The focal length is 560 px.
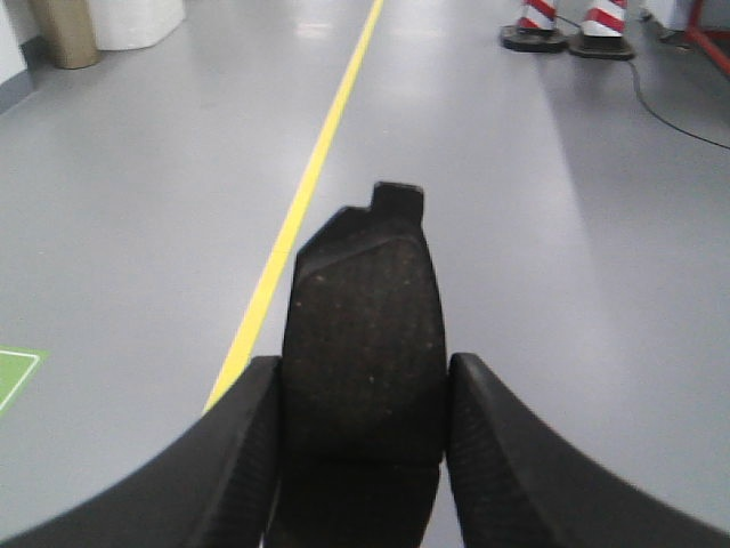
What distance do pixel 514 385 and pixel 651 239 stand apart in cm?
83.0

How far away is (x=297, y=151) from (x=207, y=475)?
227.8 centimetres

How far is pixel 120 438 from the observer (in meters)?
1.232

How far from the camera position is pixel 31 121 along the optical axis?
2.504 metres

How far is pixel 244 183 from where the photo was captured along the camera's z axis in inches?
82.14

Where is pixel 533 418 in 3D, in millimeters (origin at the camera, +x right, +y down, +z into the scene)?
(27, 26, 90)

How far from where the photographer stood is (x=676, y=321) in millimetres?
1563

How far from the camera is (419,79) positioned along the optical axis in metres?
2.933

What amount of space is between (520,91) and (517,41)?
0.687 m

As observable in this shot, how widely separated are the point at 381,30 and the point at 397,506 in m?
3.758

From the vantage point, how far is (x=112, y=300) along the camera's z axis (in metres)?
1.579

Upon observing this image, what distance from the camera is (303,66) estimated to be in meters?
3.055

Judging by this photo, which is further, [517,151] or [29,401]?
[517,151]

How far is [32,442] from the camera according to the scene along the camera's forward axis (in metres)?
1.228

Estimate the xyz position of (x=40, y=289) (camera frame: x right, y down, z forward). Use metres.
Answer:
(-0.925, 0.098, 1.620)

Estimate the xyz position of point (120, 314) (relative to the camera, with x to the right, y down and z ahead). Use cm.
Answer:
(-66.3, 16.1, 153.8)

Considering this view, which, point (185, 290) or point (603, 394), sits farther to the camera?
point (185, 290)

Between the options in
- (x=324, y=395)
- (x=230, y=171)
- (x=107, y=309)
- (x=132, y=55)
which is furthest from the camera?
(x=132, y=55)

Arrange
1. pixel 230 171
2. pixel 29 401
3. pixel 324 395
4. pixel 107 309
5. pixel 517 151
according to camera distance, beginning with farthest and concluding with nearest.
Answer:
pixel 517 151, pixel 230 171, pixel 107 309, pixel 29 401, pixel 324 395

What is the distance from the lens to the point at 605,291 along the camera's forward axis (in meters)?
1.657

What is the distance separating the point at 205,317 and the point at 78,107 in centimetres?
164.0

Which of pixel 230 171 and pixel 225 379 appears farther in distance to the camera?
pixel 230 171

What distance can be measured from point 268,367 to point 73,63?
3364mm
